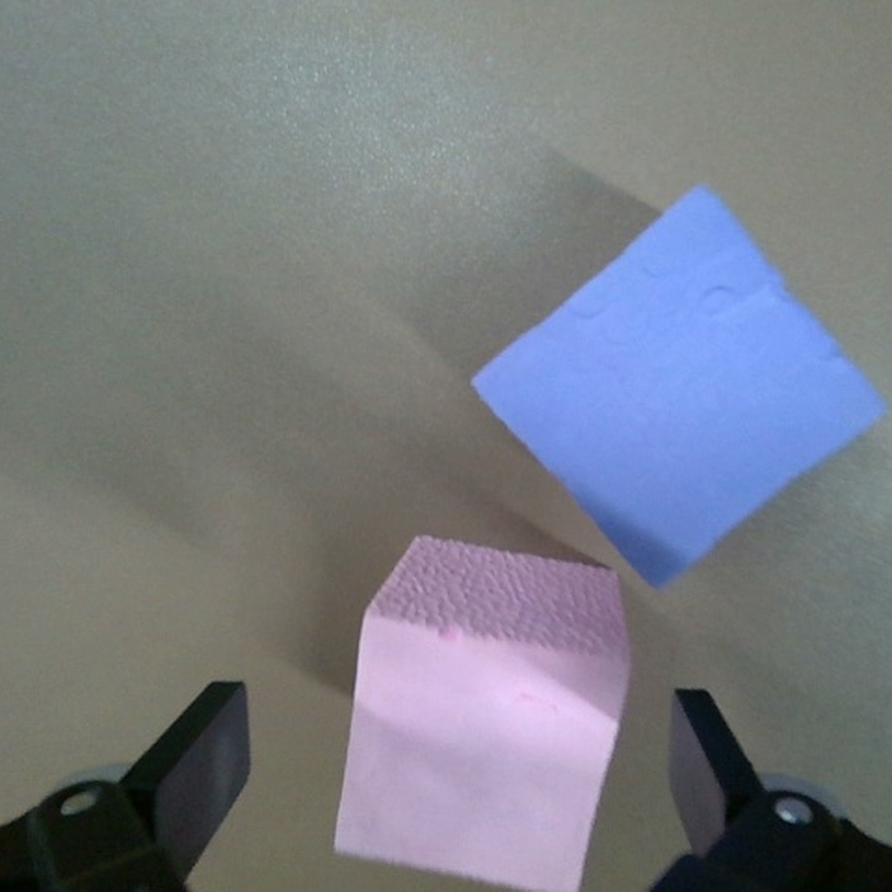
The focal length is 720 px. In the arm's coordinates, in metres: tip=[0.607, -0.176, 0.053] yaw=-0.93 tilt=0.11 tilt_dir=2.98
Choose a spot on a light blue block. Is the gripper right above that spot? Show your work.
Light blue block: at (679, 389)
Spot straight below the gripper: (460, 726)
Error right in the picture ≈ 0.046 m
Error up in the picture ≈ 0.077 m
Picture right, in the arm's axes = (cos(yaw), sin(yaw)) = (cos(-0.93), sin(-0.93)) = (0.598, -0.802)
Picture up, in the arm's axes = (-sin(yaw), cos(yaw)) = (0.802, 0.598)
Move = error right × picture right + error up × picture up = 0.046 × (0.598, -0.802) + 0.077 × (0.802, 0.598) = (0.089, 0.009) m
New position = tip + move = (0.607, -0.176) + (0.089, 0.009) = (0.696, -0.167) m
Distance to move = √(0.089² + 0.009²) = 0.089 m
Lined up (within 0.02 m)? 0.089 ≥ 0.02, so no
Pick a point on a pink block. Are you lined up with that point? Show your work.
Pink block: at (493, 651)
Spot straight below the gripper: (460, 726)
Error right in the picture ≈ 0.008 m
Error up in the picture ≈ 0.020 m
Picture right, in the arm's axes = (cos(yaw), sin(yaw)) = (cos(-0.93), sin(-0.93)) = (0.598, -0.802)
Picture up, in the arm's axes = (-sin(yaw), cos(yaw)) = (0.802, 0.598)
Move = error right × picture right + error up × picture up = 0.008 × (0.598, -0.802) + 0.020 × (0.802, 0.598) = (0.021, 0.006) m
New position = tip + move = (0.607, -0.176) + (0.021, 0.006) = (0.628, -0.170) m
Distance to move = √(0.021² + 0.006²) = 0.022 m
Lined up (within 0.02 m)? 0.022 ≥ 0.02, so no
